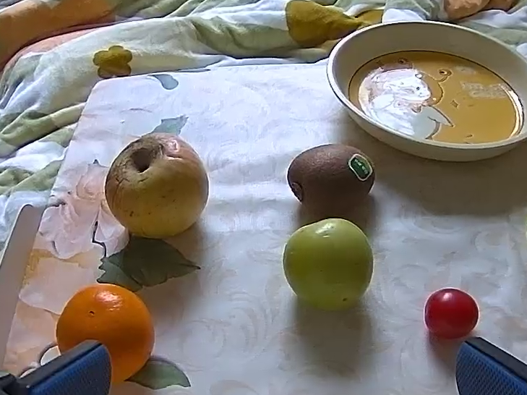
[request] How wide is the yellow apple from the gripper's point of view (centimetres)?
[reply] 6.7 cm
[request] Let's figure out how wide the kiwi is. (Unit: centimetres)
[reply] 5.9 cm
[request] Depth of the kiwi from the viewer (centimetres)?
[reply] 36.1 cm
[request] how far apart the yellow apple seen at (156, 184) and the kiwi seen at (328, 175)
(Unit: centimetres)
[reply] 11.4 cm
